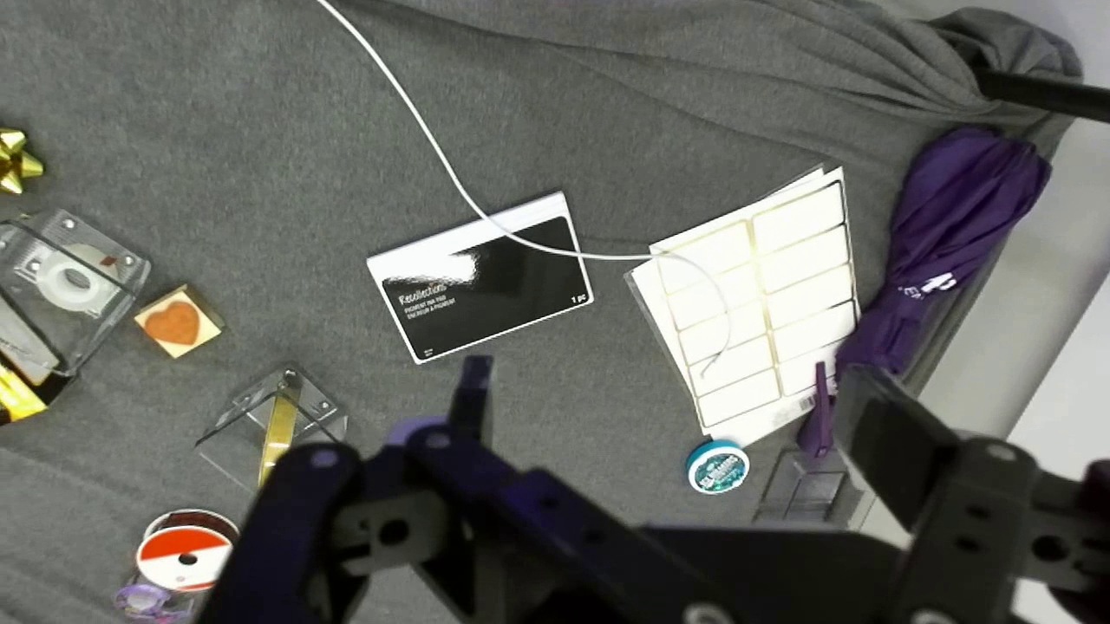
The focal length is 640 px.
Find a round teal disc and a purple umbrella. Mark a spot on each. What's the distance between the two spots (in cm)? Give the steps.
Round teal disc: at (718, 468), depth ≈ 80.1 cm
Purple umbrella: at (950, 224), depth ≈ 64.3 cm
Gap in the image plane ≈ 34.4 cm
Depth gap = 80.1 - 64.3 = 15.8 cm
Total distance = sqrt(gap in the image plane^2 + depth gap^2) = sqrt(34.4^2 + 15.8^2) = 37.9 cm
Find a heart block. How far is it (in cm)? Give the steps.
Position in the image: (179, 322)
Opposite edges: (161, 297), (193, 350)
Apparent size = sqrt((193 - 161)^2 + (350 - 297)^2) = 62 px
Physical size ≈ 5.5 cm
Distance from the camera = focal length * physical size / apparent size = 640 * 5.5 / 62 = 56.8 cm
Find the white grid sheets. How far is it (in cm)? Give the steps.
Position in the image: (762, 303)
Opposite edges: (671, 357), (855, 274)
Apparent size = sqrt((855 - 671)^2 + (357 - 274)^2) = 202 px
Physical size ≈ 22.6 cm
Distance from the camera = focal length * physical size / apparent size = 640 * 22.6 / 202 = 71.6 cm
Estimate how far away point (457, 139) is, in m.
0.56
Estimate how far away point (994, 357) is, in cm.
77.5
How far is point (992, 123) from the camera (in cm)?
63.3
